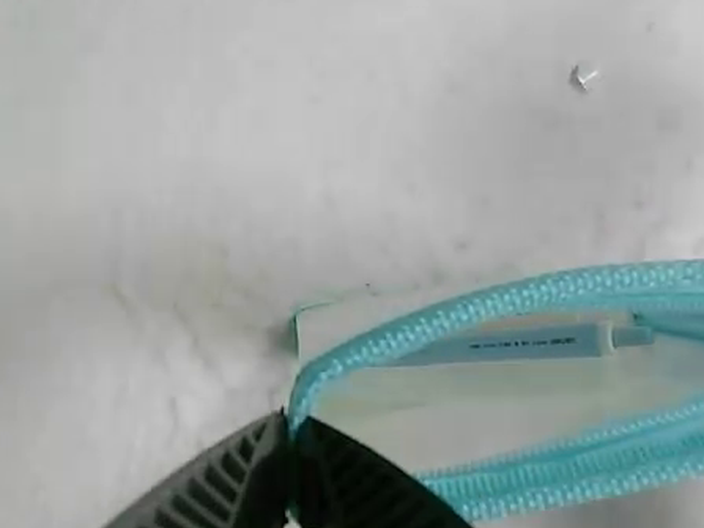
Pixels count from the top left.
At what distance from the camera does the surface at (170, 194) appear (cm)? 30.7 cm
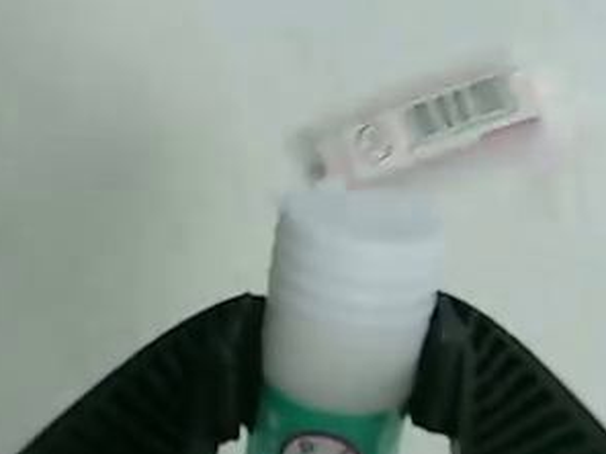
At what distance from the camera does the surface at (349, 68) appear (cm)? 25.5 cm
